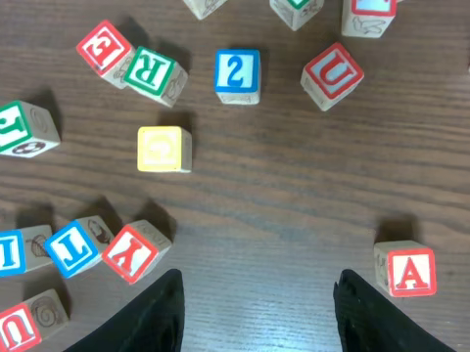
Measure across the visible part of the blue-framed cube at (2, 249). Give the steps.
True size ≈ 3.1 cm
Endpoints: (0, 232), (6, 275)
Apparent size = √((6 - 0)² + (275 - 232)²) = 43 px
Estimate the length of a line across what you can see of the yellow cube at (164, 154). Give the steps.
True size ≈ 3.1 cm
Endpoints: (164, 126), (164, 171)
Apparent size = 171 - 126 = 45 px
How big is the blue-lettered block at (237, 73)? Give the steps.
True size ≈ 3.7 cm
Endpoints: (237, 49), (237, 104)
Apparent size = 104 - 49 = 55 px
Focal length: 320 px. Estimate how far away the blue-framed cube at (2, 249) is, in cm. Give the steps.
Distance from the camera = focal length · true size / apparent size = 320 · 3.1 / 43 = 23.1 cm
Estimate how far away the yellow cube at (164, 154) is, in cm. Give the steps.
Distance from the camera = focal length · true size / apparent size = 320 · 3.1 / 45 = 22.0 cm
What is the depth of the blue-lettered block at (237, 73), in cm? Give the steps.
Distance from the camera = focal length · true size / apparent size = 320 · 3.7 / 55 = 21.5 cm
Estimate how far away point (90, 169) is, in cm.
24.9
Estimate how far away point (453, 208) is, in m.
0.23
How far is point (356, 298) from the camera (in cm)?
7.6
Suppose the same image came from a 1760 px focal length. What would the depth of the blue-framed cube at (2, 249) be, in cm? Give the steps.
Distance from the camera = focal length · true size / apparent size = 1760 · 3.1 / 43 = 126.9 cm
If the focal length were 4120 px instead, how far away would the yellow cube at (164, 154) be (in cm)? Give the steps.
Distance from the camera = focal length · true size / apparent size = 4120 · 3.1 / 45 = 283.8 cm
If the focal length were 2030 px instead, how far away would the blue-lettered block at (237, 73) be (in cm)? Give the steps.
Distance from the camera = focal length · true size / apparent size = 2030 · 3.7 / 55 = 136.6 cm
